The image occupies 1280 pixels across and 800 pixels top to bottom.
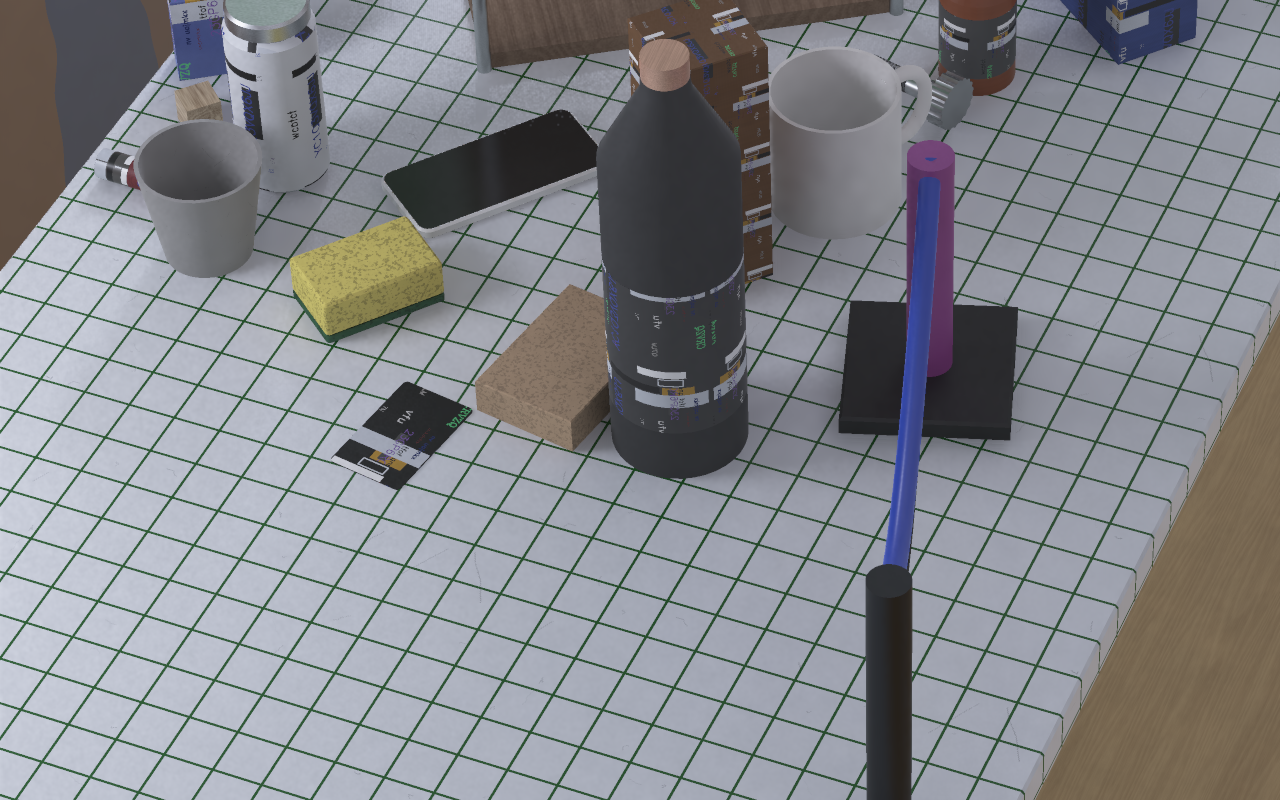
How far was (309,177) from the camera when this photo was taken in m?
3.274

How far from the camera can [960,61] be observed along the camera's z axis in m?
3.313

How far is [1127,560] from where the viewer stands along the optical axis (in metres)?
3.002

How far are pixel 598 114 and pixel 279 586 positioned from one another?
48.7 centimetres

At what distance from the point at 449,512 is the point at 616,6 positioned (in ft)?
1.631

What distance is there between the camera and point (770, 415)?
10.195 feet

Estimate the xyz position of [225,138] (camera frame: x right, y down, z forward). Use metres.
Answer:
(-0.276, -0.174, 3.223)

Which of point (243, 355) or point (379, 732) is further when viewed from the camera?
point (243, 355)

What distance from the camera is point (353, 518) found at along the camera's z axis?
10.017 feet

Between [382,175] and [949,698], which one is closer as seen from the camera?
[949,698]

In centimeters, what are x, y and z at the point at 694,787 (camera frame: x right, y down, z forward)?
(3.2, 23.0, 287.8)

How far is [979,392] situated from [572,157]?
14.27 inches

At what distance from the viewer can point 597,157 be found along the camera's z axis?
293.9cm

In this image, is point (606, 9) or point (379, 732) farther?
point (606, 9)

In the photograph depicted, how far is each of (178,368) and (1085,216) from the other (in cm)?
61.2

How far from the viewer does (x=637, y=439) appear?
3.057 m

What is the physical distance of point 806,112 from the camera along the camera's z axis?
10.696 ft
